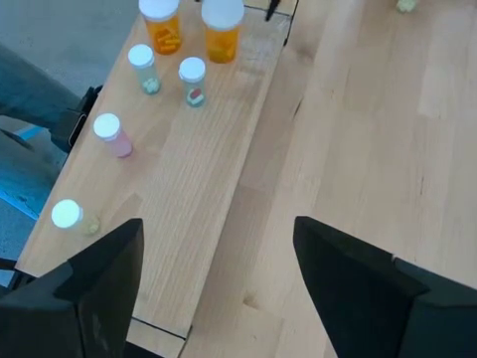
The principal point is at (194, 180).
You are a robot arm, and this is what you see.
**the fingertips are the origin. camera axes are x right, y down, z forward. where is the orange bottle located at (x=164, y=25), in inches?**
(-1.8, -7.5, 10.0)

